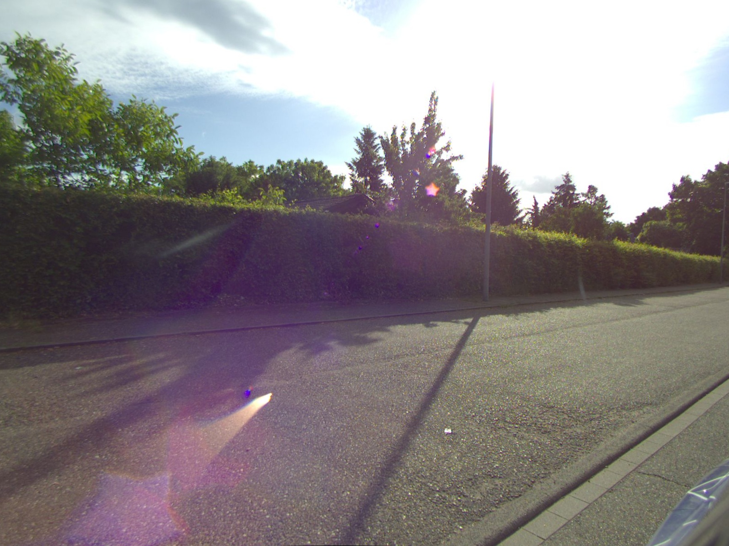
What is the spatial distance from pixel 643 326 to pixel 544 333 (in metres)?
3.50

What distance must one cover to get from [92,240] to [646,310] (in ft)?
48.1

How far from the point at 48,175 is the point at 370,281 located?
7.39 m

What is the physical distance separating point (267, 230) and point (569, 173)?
187 feet

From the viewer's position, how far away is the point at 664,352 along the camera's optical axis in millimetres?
7673

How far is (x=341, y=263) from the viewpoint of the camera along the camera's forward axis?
11130 millimetres

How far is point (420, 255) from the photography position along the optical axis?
12932 millimetres

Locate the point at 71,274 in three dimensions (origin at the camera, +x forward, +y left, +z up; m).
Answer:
(7.13, 4.79, -0.02)

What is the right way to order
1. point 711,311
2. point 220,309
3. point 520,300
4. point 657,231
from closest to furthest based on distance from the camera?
point 220,309 < point 520,300 < point 711,311 < point 657,231

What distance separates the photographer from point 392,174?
1537 centimetres

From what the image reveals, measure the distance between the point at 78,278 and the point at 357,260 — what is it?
6.36 metres

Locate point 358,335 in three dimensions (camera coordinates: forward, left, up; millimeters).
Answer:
(7539, 101, -993)

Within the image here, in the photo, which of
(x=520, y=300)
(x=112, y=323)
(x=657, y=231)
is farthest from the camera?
(x=657, y=231)

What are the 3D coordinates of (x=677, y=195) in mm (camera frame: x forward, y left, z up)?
(62333, -41346, 9923)

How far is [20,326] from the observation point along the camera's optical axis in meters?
6.43

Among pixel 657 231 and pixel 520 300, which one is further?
pixel 657 231

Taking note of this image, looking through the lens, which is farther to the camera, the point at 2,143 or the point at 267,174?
the point at 267,174

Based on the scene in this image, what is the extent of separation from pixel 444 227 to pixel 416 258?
1484 millimetres

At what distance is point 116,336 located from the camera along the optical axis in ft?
20.1

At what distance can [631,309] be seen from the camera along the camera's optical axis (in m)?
14.0

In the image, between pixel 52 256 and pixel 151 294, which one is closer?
pixel 52 256

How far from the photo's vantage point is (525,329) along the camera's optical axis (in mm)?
9154

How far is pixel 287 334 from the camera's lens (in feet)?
23.9
